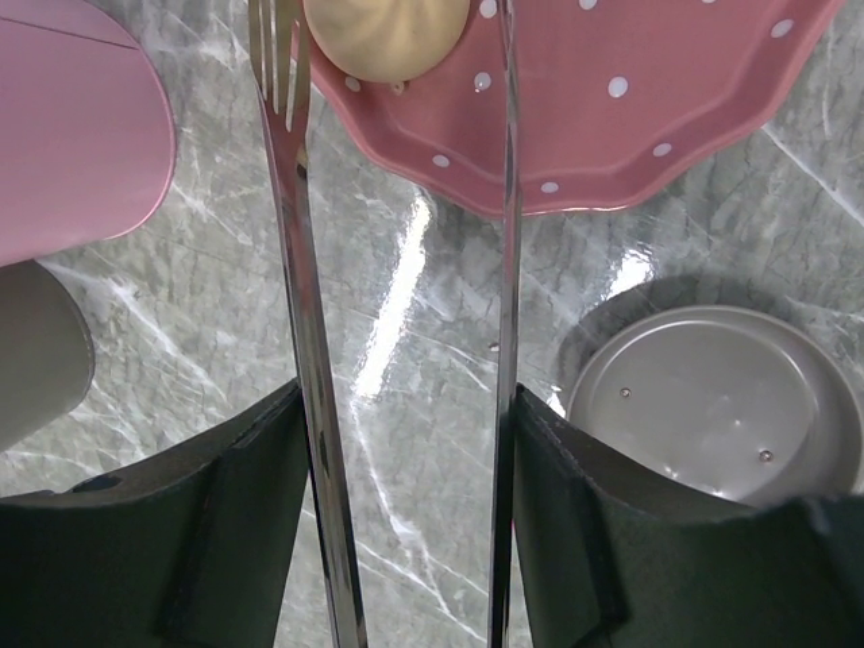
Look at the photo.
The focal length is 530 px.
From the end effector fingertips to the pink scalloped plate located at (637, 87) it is 143 mm.
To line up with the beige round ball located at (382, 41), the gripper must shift left.
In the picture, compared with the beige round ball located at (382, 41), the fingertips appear lower.
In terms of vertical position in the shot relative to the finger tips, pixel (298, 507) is further down.
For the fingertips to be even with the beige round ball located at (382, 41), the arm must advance 101 mm.
